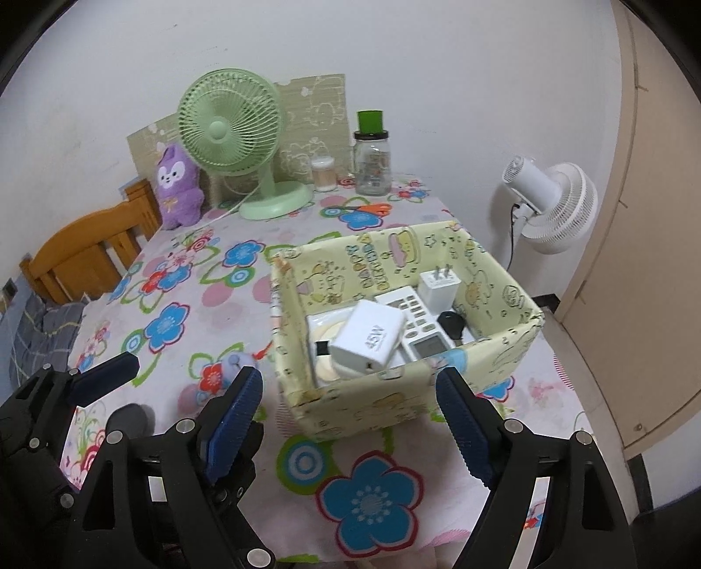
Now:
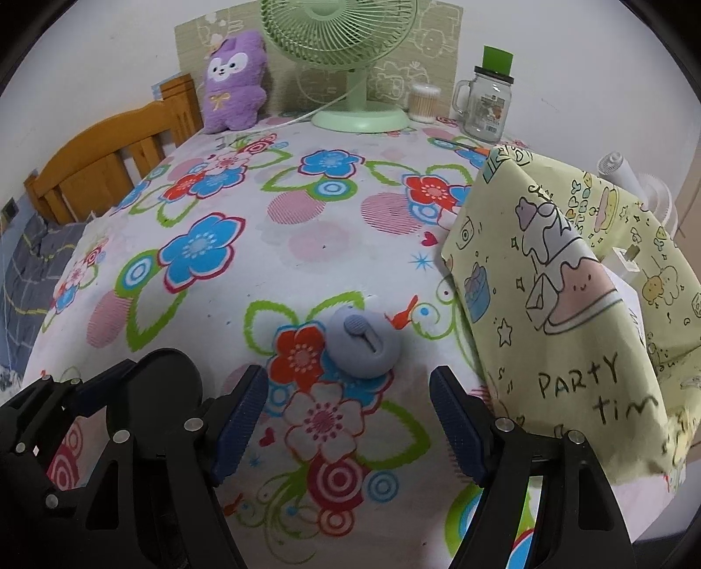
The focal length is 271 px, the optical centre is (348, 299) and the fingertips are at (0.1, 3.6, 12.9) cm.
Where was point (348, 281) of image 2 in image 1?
[238, 337]
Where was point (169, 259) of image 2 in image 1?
[150, 334]
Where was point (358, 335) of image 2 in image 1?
[234, 364]
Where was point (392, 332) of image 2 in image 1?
[251, 361]
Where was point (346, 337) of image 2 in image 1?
[229, 365]
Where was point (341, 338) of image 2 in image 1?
[227, 366]
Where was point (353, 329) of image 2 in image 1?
[232, 362]
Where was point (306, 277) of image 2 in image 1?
[218, 337]
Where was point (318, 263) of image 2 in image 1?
[225, 329]
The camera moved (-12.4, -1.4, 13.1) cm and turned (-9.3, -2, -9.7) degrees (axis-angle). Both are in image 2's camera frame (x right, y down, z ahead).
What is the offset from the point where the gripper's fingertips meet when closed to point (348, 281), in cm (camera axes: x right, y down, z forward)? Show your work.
Match in image 1: (238, 337)
Lens distortion: too large to triangulate
Estimated depth ≈ 17.9 cm
Right of the camera = (x - centre x) · depth / focal length = (348 - 348) · 17.9 / 271 = 0.0 cm
Down from the camera = (y - centre y) · depth / focal length = (281 - 299) · 17.9 / 271 = -1.2 cm
From the fingertips = (right, down, depth) - fingertips = (0.0, -1.2, 17.9) - (0.1, 3.6, 12.9) = (-0.1, -4.8, 5.0) cm
Between the fingers? no
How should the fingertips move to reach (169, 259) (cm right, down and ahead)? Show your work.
Match in image 1: (150, 334)
Lens distortion: too large to triangulate
Estimated depth ≈ 19.5 cm
Right of the camera ≈ -15.4 cm
Down from the camera ≈ -3.4 cm
From the fingertips = (right, down, depth) - fingertips = (-15.4, -3.4, 19.5) - (0.1, 3.6, 12.9) = (-15.5, -7.0, 6.6) cm
Between the fingers? no
